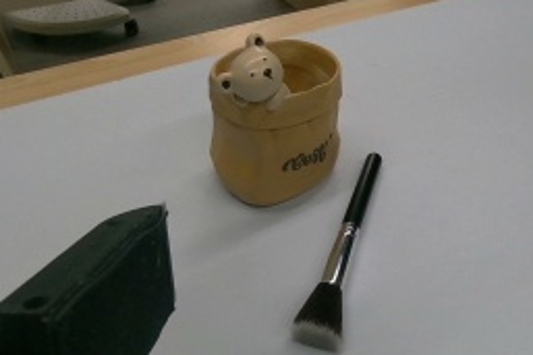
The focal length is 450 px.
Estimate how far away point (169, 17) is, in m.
1.93
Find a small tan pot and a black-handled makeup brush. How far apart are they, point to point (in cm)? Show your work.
Small tan pot: pixel (272, 146), depth ≈ 25.6 cm
Black-handled makeup brush: pixel (316, 322), depth ≈ 21.4 cm
Offset across the image ≈ 9.2 cm
Depth offset = 25.6 - 21.4 = 4.2 cm
Distance = √(offset across the image² + depth offset²) = √(9.2² + 4.2²) = 10.1 cm
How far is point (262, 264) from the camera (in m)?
0.26
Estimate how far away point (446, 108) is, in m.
0.38
